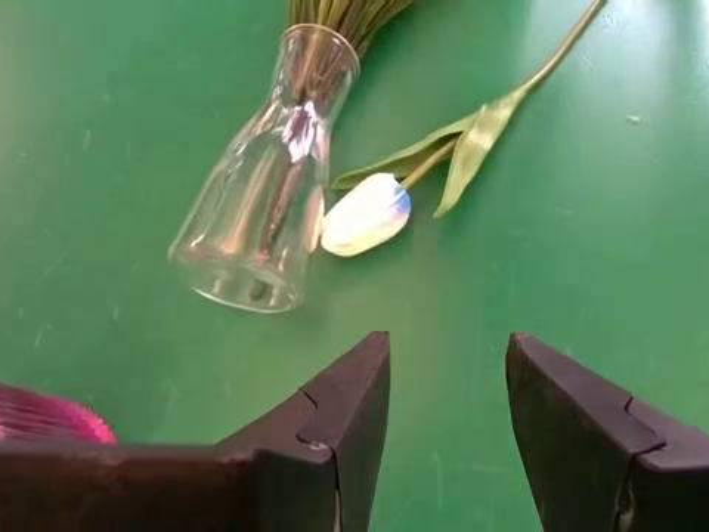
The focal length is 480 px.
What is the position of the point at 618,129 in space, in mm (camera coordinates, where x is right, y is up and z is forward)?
(156, 81, 271)

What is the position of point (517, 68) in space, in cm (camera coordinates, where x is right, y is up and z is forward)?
(10.4, 12.5, 29.6)

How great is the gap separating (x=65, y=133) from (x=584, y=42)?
1.074 feet

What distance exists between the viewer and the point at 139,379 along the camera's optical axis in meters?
0.226

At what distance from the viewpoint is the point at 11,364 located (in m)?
0.234

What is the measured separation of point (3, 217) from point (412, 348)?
22.9cm

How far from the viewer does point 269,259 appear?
0.663 ft

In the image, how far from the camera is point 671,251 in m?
0.235

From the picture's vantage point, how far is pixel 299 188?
0.220 m

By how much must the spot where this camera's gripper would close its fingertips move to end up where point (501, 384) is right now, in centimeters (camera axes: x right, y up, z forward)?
(4.8, -3.4, 10.5)

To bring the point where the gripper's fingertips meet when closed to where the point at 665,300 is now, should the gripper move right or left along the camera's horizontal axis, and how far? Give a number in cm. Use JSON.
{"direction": "right", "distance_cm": 13.5}

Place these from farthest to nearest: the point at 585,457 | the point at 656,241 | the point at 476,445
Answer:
the point at 656,241, the point at 476,445, the point at 585,457

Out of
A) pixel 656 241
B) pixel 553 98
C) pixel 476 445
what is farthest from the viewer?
pixel 553 98

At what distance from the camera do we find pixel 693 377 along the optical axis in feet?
0.679

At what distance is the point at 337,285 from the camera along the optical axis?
0.785ft

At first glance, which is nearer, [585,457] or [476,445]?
[585,457]

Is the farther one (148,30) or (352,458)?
(148,30)

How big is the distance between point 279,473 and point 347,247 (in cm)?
18.9

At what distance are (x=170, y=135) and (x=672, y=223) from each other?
0.286 m

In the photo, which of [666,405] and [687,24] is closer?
[666,405]

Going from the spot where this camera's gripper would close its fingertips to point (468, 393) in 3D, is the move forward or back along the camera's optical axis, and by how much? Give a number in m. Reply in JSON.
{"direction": "forward", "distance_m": 0.104}

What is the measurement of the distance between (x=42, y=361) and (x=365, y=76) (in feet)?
0.764

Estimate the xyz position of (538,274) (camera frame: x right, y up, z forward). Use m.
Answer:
(0.093, -0.004, 0.235)

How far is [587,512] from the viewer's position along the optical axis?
6.4 centimetres

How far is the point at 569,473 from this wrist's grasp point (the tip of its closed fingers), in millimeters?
42

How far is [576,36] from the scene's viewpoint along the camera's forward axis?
305 mm

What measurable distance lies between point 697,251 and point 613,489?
23.1 centimetres
